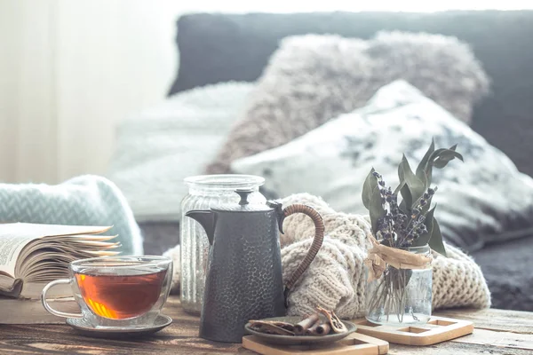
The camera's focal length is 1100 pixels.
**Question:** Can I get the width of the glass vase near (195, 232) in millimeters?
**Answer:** 94

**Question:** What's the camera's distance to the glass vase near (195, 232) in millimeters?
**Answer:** 1222

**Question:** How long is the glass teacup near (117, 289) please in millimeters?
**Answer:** 130

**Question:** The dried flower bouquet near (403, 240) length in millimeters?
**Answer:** 189

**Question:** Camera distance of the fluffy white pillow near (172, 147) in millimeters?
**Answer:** 2107

